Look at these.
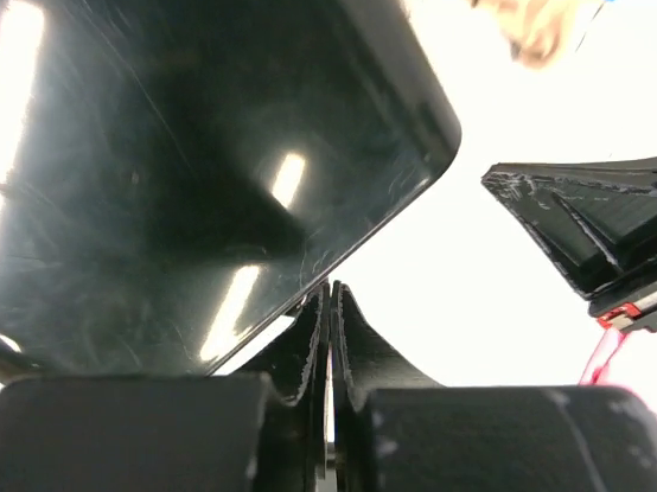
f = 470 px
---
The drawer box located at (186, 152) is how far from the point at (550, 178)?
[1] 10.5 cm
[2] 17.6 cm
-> 2
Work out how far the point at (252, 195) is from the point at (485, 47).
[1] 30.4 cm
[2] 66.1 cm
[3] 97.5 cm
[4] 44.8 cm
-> 1
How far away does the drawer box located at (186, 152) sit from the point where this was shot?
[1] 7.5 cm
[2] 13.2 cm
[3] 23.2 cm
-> 2
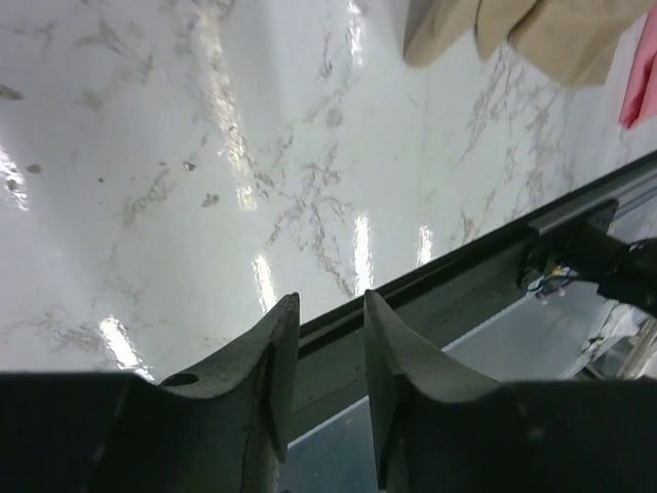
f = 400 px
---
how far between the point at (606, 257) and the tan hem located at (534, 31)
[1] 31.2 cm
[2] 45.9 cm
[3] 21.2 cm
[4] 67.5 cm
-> 1
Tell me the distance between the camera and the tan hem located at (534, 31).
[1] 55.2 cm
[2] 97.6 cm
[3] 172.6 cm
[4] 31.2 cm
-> 4
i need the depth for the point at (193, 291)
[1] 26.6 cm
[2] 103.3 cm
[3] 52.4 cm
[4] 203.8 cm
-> 1
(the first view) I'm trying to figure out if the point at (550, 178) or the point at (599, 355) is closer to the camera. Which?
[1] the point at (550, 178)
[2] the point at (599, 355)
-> 1
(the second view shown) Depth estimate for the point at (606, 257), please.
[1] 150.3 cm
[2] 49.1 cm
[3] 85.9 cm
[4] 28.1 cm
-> 2
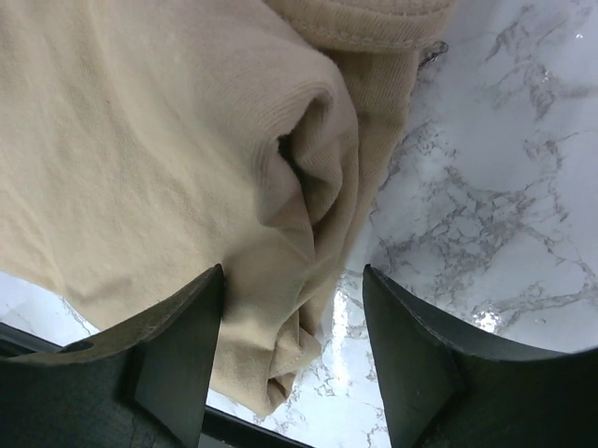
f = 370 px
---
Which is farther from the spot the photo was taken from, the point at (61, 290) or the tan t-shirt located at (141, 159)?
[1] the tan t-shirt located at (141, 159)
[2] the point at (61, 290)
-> 2
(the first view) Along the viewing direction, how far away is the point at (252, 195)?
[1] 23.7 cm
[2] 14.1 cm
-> 2
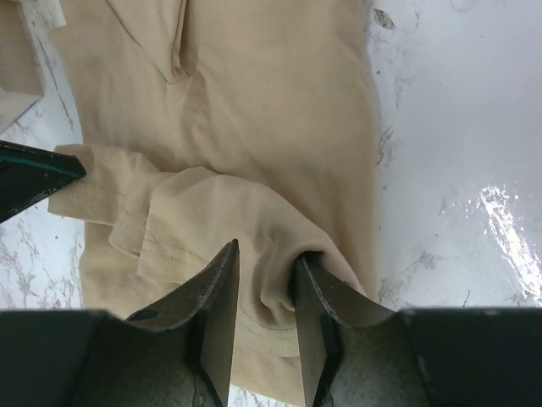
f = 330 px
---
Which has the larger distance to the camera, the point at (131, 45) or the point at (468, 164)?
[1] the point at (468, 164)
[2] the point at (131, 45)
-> 2
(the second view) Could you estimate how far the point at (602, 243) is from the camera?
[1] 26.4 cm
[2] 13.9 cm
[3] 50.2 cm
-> 3
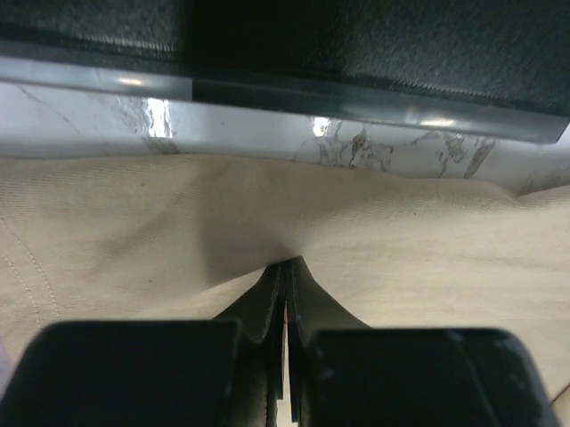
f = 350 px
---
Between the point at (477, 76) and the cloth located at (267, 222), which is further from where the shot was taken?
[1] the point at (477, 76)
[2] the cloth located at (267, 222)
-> 2
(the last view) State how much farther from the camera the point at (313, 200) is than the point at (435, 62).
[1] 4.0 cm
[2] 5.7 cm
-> 2
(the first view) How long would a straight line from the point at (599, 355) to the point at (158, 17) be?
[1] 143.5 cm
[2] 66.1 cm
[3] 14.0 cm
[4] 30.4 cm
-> 2
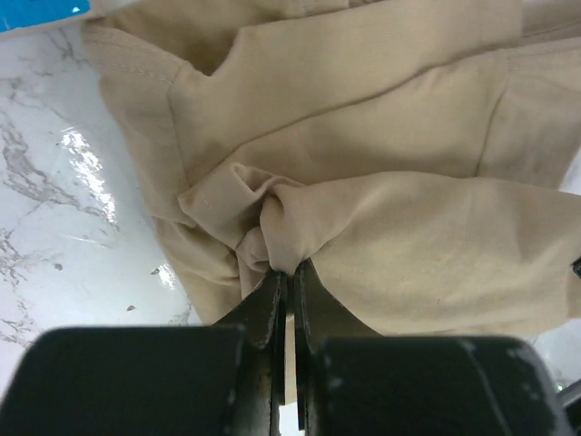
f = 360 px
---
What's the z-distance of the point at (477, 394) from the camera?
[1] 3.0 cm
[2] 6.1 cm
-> 1
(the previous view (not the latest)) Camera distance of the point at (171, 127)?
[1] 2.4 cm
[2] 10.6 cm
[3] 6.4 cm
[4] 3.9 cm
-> 2
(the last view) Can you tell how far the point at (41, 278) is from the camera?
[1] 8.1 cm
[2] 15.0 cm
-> 2
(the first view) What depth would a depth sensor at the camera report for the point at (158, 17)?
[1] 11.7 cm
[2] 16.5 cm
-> 1
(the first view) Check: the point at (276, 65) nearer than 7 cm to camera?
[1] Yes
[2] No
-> 2
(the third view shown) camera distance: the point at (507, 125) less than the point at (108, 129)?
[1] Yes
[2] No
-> 1
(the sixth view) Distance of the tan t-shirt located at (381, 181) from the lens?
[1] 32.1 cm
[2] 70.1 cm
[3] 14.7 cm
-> 3
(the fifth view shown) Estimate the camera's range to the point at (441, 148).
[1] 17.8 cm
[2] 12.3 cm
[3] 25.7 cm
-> 2
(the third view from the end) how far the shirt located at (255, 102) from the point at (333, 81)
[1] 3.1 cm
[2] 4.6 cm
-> 2
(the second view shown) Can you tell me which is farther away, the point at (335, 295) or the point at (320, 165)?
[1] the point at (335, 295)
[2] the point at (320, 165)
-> 1
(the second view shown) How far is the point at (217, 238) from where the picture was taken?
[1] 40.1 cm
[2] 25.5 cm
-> 2
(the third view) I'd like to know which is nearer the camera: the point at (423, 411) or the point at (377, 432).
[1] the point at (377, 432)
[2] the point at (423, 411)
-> 2
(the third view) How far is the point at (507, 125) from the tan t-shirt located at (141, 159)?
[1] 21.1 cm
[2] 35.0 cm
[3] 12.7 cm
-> 3
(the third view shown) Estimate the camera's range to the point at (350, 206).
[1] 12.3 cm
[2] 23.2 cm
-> 1
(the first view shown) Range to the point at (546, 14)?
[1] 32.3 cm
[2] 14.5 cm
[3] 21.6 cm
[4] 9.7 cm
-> 1
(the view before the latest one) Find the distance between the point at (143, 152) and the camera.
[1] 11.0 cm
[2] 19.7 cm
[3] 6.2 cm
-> 1
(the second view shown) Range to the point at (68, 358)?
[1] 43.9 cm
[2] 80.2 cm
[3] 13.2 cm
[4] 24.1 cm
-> 4
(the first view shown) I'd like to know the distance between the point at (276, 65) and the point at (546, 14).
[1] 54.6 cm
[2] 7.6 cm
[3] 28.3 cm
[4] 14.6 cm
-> 3
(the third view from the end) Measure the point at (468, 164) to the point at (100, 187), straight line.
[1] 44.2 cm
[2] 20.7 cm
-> 2
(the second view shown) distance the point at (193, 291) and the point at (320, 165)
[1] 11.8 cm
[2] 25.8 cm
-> 1
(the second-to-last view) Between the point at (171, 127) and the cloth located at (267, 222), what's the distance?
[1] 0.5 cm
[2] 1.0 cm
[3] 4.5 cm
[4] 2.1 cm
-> 3
